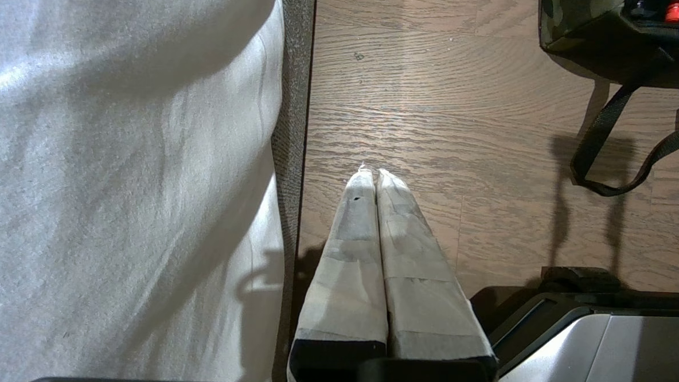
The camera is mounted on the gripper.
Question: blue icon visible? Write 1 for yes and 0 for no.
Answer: 0

